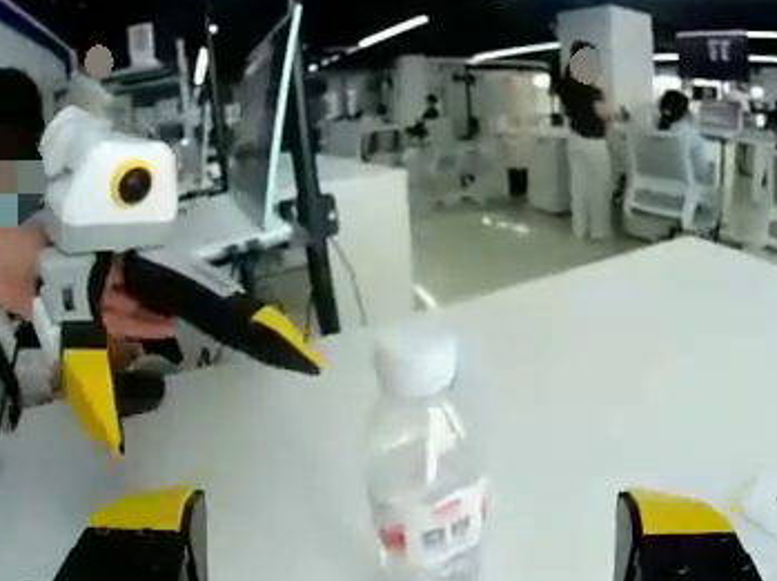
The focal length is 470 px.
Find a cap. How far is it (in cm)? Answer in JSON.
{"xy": [415, 359], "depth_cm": 17.5}
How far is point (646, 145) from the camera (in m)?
2.472
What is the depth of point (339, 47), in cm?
474.0
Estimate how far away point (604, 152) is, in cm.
308.2
